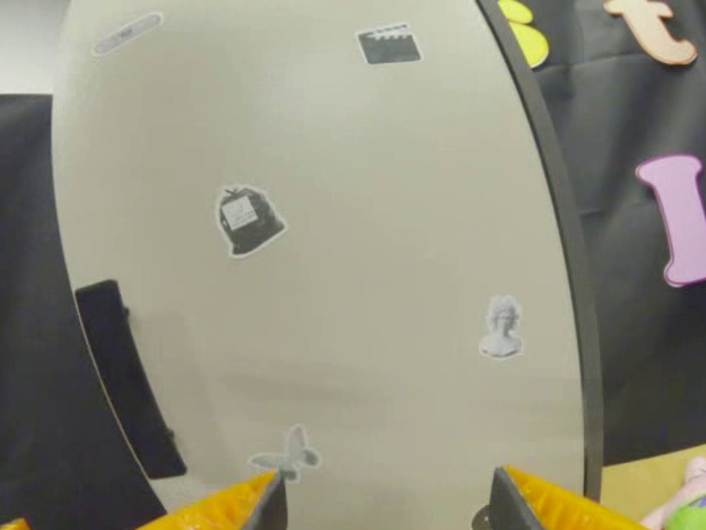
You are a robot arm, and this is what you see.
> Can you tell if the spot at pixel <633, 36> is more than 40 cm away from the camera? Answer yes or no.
Yes
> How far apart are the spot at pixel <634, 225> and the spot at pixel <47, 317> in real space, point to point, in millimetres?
1236 mm
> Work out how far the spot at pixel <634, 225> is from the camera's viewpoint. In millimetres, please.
668 mm
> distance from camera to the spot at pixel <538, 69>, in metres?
0.722 m
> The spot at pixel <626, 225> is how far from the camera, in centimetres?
67.6 cm
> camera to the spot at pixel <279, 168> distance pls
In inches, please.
10.0 in
